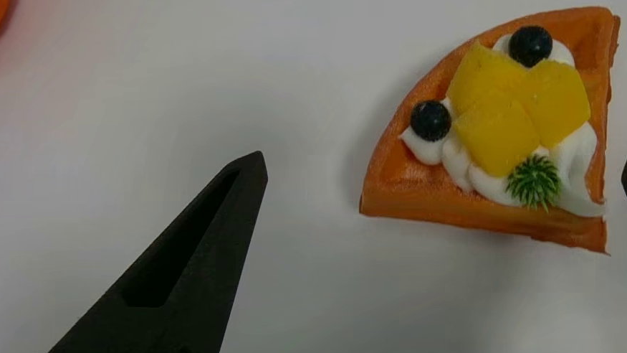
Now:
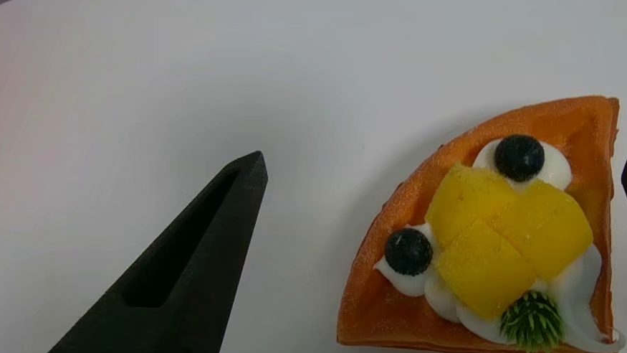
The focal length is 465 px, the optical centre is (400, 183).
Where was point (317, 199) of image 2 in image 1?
[336, 109]
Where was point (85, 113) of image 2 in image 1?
[128, 28]
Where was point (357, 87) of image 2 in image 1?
[378, 14]
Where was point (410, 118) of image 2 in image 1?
[425, 42]
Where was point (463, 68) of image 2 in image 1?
[474, 0]
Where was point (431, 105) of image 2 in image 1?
[444, 31]
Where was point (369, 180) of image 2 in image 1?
[384, 94]
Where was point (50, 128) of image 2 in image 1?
[95, 41]
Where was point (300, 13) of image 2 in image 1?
out of view
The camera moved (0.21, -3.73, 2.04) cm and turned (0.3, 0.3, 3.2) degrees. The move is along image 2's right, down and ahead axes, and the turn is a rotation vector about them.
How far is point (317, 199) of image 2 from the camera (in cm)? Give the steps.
Same point in image 1: (336, 109)
Lens distortion: small
With the camera's turn undone = (336, 109) rotated by (-0.3, -0.3, -3.2) degrees = (330, 115)
Disparity in y = 115 - 199 = -84 px
Pixels from centre = 115 - 183 = -68 px
Depth = (focal length * move down - pixels from centre * move ahead) / disparity = (465 * (-3.73) - (-68) * 2.04) / (-84) = (-1734.45 - (-138.72)) / (-84) = -1595.73 / (-84) = 19.0 cm
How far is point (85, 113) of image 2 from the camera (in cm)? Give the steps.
Same point in image 1: (128, 28)
Lens distortion: small
With the camera's turn undone = (128, 28) rotated by (-0.3, -0.3, -3.2) degrees = (117, 46)
Disparity in y = 46 - 113 = -67 px
Pixels from centre = 46 - 183 = -137 px
Depth = (focal length * move down - pixels from centre * move ahead) / disparity = (465 * (-3.73) - (-137) * 2.04) / (-67) = (-1734.45 - (-279.48)) / (-67) = -1454.97 / (-67) = 21.7 cm
